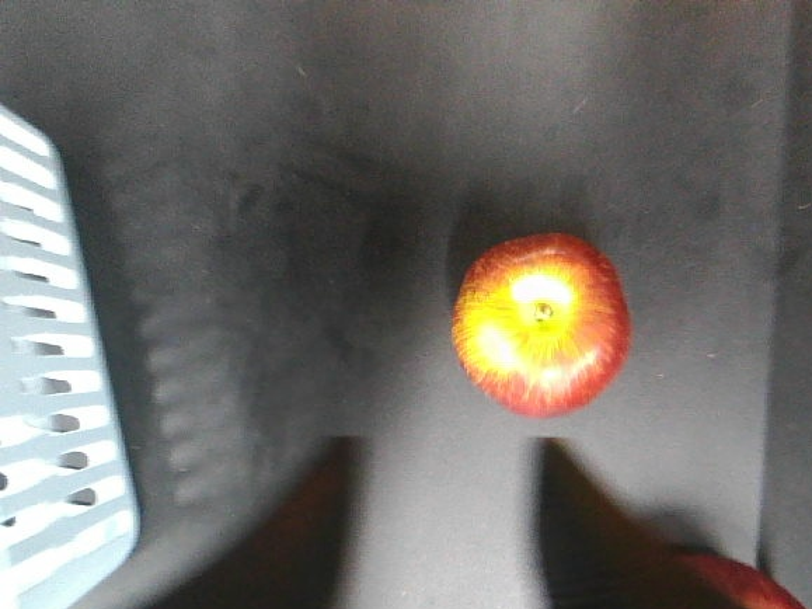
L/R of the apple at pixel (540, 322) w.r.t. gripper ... Right
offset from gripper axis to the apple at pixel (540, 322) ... Right 1in, then down 1in
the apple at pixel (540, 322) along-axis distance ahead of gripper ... 6in
